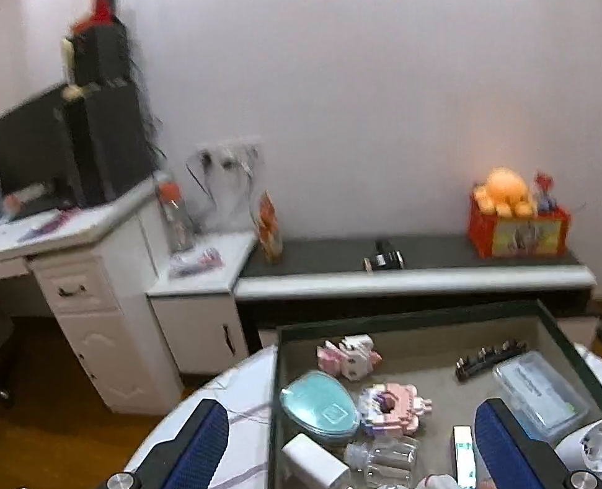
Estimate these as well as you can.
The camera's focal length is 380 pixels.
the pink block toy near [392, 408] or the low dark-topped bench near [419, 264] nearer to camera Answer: The pink block toy
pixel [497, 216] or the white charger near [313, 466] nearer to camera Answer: The white charger near [313, 466]
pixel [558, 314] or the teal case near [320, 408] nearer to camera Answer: The teal case near [320, 408]
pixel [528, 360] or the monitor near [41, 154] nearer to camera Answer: Pixel [528, 360]
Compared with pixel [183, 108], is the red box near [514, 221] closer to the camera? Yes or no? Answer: Yes
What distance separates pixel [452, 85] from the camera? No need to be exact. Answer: 1.16 m
